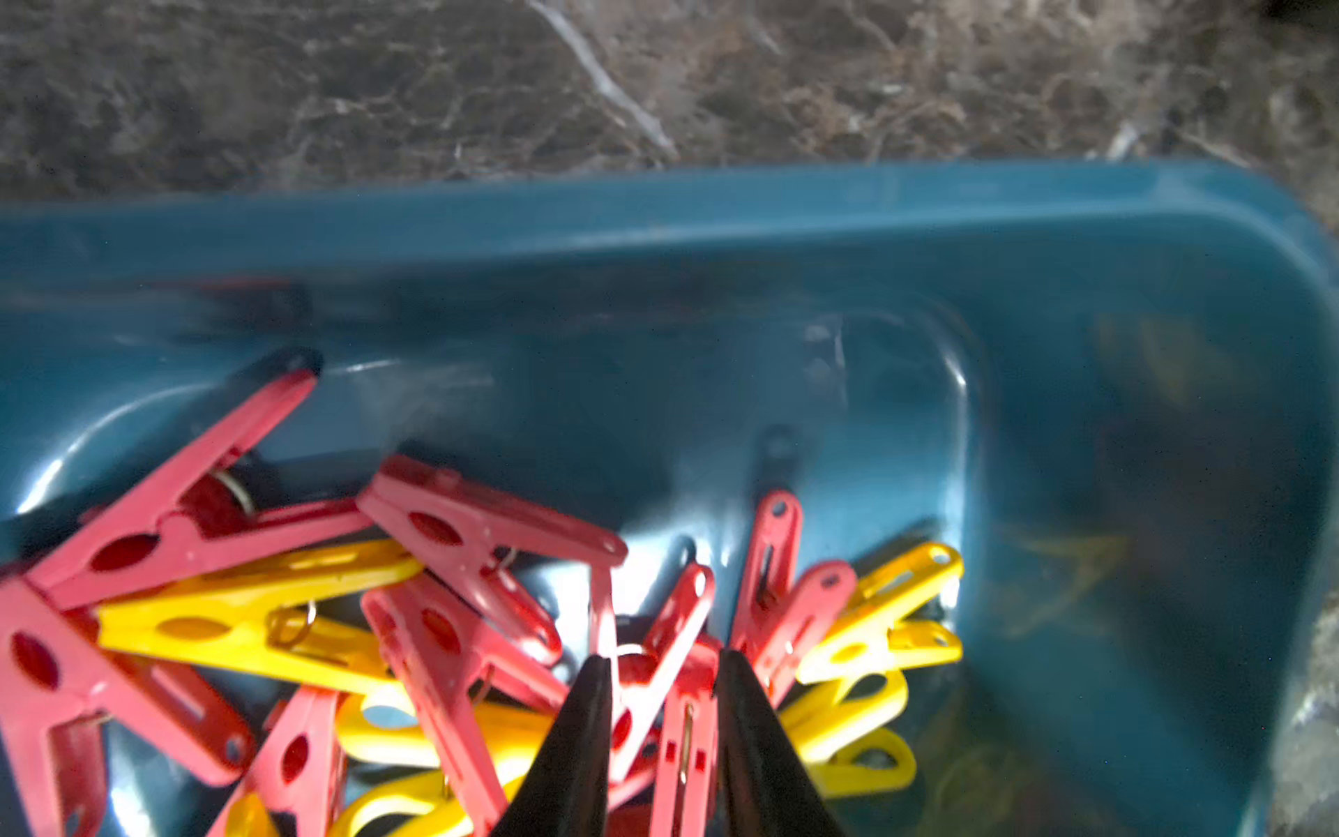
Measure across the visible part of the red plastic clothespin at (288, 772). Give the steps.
True span ≈ 2.1 cm
Edges: (256, 755), (340, 801)
Span in pixels = √((340 - 256)² + (801 - 755)²) = 96 px
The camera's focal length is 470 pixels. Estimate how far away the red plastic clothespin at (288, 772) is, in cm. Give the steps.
Distance = focal length × true span / span in pixels = 470 × 2.1 / 96 = 10.3 cm
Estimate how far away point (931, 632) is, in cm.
14.2
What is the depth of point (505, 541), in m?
0.100
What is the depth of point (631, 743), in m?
0.117
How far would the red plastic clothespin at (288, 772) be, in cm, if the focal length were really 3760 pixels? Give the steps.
Distance = focal length × true span / span in pixels = 3760 × 2.1 / 96 = 82.2 cm
